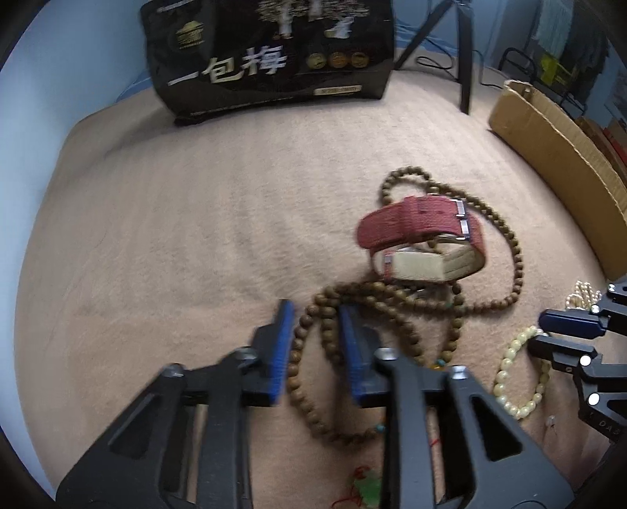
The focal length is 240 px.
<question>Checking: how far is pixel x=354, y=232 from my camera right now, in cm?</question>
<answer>Approx. 13.6 centimeters.</answer>
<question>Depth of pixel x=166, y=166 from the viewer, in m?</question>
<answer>Approx. 0.167 meters.</answer>
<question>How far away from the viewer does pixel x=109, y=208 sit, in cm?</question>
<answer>Approx. 14.9 centimeters.</answer>
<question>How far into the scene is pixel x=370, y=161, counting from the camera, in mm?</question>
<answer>Approx. 164 millimeters.</answer>
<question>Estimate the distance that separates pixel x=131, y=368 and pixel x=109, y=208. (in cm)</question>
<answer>Approx. 13.5 centimeters.</answer>
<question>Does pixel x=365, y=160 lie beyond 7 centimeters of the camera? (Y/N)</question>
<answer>Y.</answer>
